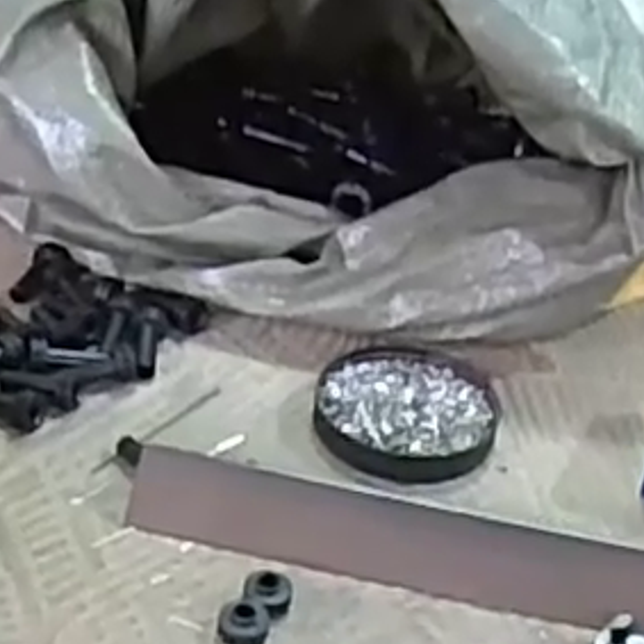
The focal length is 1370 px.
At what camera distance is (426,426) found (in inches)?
24.89

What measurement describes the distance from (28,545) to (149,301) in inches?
6.86

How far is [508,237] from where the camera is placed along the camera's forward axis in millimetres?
663

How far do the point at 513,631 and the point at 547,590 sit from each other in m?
0.02

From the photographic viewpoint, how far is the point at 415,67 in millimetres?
884

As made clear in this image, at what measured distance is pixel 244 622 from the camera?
51.5cm

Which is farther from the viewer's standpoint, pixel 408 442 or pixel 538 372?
pixel 538 372

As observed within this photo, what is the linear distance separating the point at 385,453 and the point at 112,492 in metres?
0.12

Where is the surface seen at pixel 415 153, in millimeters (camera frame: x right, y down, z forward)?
(59, -106, 868)

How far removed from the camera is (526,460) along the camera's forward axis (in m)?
0.64

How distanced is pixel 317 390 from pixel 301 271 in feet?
0.22

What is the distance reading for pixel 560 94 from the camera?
2.096 ft

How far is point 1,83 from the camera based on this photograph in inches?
26.66

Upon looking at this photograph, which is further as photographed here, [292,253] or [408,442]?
[292,253]

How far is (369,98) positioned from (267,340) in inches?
9.31

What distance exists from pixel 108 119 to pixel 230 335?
0.12 m

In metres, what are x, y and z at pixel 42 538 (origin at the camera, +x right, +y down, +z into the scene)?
(-0.114, 0.088, 0.555)

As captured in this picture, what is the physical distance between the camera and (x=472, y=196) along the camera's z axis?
685 millimetres

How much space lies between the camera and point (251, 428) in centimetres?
64.3

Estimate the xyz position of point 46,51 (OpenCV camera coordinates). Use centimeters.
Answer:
(-13.8, -13.6, 68.8)
